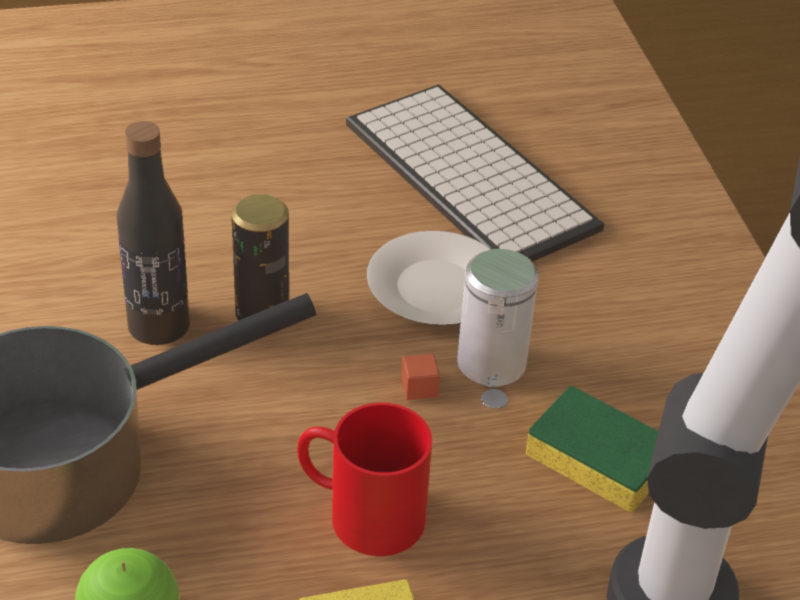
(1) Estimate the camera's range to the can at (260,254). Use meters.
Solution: 1.43
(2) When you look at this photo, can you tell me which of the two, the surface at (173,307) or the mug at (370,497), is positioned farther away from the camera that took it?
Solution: surface at (173,307)
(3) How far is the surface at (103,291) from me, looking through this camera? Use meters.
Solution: 1.54
